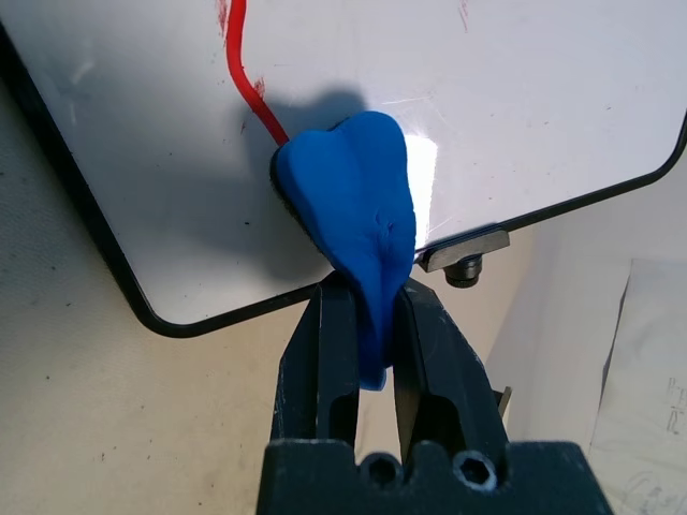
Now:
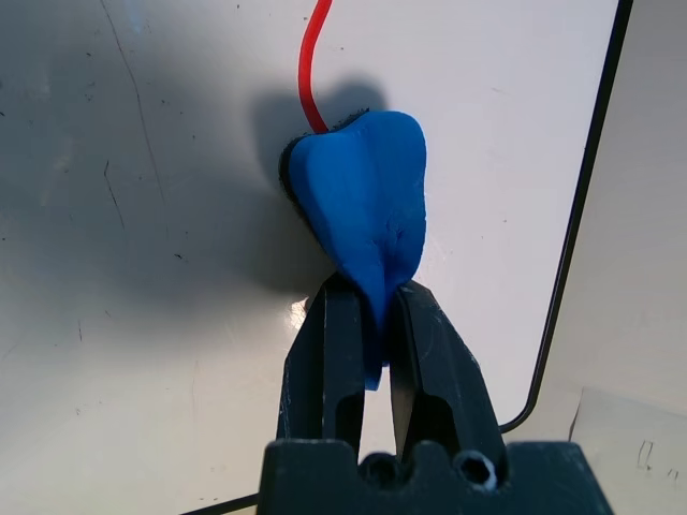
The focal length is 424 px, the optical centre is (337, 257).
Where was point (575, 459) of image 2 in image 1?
on the gripper
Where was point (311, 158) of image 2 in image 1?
moved
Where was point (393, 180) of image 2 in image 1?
moved
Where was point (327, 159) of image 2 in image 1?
moved
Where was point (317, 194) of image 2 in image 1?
moved
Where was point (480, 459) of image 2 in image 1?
on the gripper
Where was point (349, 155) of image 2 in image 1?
moved
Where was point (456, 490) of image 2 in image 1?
on the gripper
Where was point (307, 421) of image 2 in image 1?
on the gripper
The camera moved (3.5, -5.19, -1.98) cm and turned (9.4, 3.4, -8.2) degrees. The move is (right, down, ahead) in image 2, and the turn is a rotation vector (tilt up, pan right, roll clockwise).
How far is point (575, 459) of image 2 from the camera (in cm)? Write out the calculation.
Match in image 1: it moves with the camera, so can't triangulate
Estimated depth ≈ 6.3 cm
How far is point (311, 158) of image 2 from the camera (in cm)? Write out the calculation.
Match in image 1: it moved, so can't triangulate
Estimated depth ≈ 9.9 cm
